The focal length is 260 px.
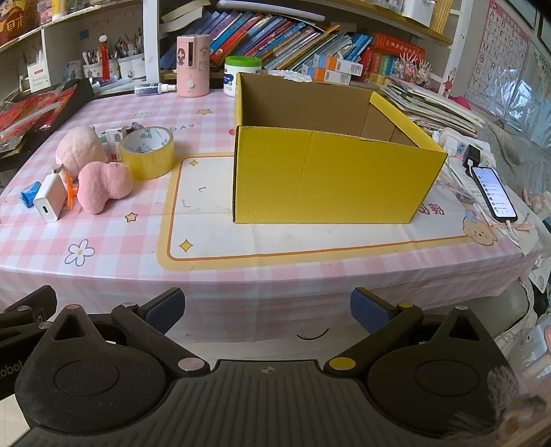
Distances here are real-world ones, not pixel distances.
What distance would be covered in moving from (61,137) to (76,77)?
1.510 ft

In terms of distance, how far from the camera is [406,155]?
0.787ft

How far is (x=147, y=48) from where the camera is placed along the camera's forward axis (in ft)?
1.65

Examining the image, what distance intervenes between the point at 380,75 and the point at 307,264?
83.9 cm

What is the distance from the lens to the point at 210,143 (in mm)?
404

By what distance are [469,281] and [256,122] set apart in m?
0.46

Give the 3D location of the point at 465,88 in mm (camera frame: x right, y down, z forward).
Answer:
(1032, -730, 878)

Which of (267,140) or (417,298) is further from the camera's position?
(417,298)

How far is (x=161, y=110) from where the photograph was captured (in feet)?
1.62

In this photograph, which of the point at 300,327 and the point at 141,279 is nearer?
the point at 141,279

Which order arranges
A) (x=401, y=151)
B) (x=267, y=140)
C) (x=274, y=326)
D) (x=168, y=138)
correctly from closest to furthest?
(x=267, y=140)
(x=401, y=151)
(x=274, y=326)
(x=168, y=138)

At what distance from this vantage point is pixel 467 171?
1.493 feet

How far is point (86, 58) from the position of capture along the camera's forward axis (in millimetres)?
581

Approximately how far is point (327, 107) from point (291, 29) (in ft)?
1.35

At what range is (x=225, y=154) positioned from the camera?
38.4cm

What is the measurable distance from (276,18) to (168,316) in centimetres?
78.8

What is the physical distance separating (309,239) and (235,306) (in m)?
0.11

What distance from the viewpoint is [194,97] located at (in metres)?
0.56

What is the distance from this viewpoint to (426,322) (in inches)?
3.02

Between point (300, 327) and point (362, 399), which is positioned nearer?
point (362, 399)

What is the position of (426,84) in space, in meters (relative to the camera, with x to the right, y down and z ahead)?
(0.565, -0.513, 0.673)

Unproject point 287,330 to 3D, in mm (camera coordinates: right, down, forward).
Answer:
(27, 128, 308)

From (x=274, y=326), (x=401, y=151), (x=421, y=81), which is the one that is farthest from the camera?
(x=421, y=81)
